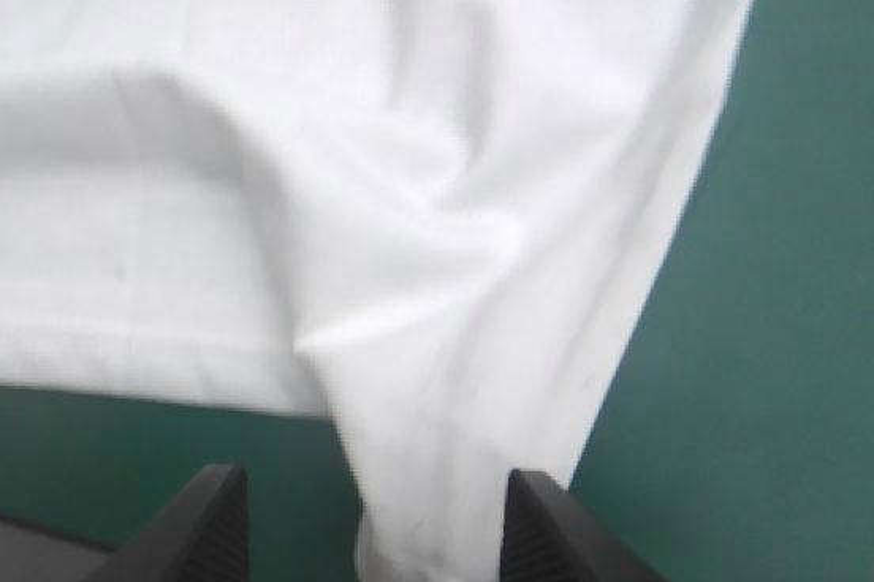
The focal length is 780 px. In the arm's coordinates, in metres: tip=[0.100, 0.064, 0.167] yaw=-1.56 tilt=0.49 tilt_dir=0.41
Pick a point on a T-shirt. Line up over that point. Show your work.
T-shirt: at (338, 212)
Going straight down, the gripper lands at: (430, 473)
Error right in the picture ≈ -0.026 m
Error up in the picture ≈ 0.068 m
Picture right, in the arm's axes = (cos(yaw), sin(yaw)) = (cos(-1.56), sin(-1.56)) = (0.011, -1.000)
Picture up, in the arm's axes = (-sin(yaw), cos(yaw)) = (1.000, 0.011)
Move = error right × picture right + error up × picture up = -0.026 × (0.011, -1.000) + 0.068 × (1.000, 0.011) = (0.068, 0.027) m
Target = tip + move = (0.100, 0.064) + (0.068, 0.027) = (0.168, 0.091) m
Distance to move = √(0.068² + 0.027²) = 0.073 m
Lined up to begin with (within 0.02 m)? 0.073 ≥ 0.02, so no
